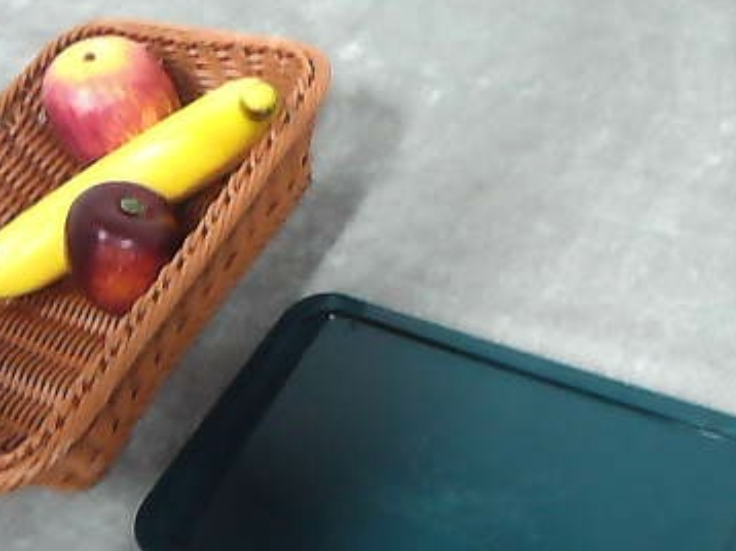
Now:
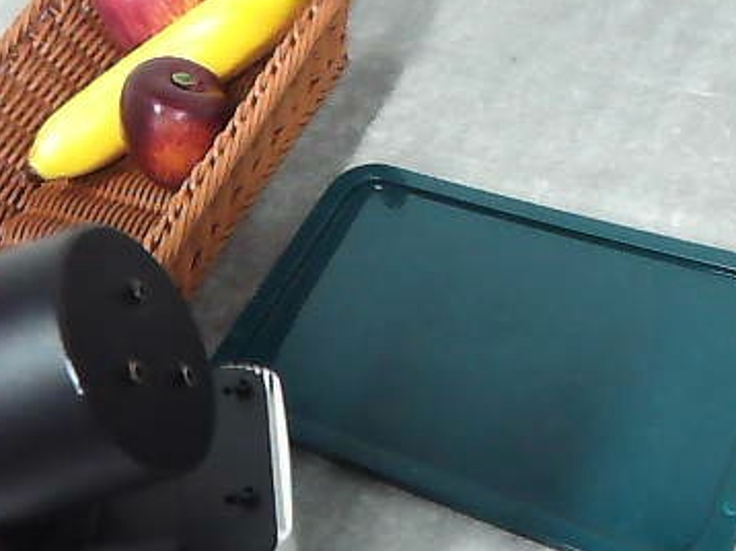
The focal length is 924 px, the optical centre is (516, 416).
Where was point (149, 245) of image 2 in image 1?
[81, 384]
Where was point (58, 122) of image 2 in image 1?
[3, 240]
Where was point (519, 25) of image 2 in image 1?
[486, 152]
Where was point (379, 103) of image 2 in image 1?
[340, 227]
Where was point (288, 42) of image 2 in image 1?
[244, 170]
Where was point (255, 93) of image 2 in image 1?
[207, 223]
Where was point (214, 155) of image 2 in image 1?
[158, 289]
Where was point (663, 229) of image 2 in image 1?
[625, 376]
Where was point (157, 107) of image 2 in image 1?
[102, 235]
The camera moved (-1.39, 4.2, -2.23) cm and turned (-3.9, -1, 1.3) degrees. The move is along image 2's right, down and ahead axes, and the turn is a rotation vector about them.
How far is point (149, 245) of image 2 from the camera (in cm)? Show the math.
Match in image 1: (81, 384)
Lens distortion: small
Corrected for the turn = (81, 384) rotated by (3.9, 1, -1.3) degrees = (97, 331)
Parallax in y = 331 - 245 = 86 px
Pixels from centre = 331 - 416 = -85 px
Depth = (focal length × move down - pixels from centre × move ahead) / parallax = (924 × 4.2 - (-85) × (-2.23)) / 86 = (3880.8 - 189.55) / 86 = 3691.25 / 86 = 42.9 cm
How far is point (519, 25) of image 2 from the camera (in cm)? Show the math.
Match in image 1: (486, 152)
Lens distortion: small
Corrected for the turn = (486, 152) rotated by (3.9, 1, -1.3) degrees = (495, 83)
Parallax in y = 83 - 25 = 58 px
Pixels from centre = 83 - 416 = -333 px
Depth = (focal length × move down - pixels from centre × move ahead) / parallax = (924 × 4.2 - (-333) × (-2.23)) / 58 = (3880.8 - 742.59) / 58 = 3138.21 / 58 = 54.1 cm
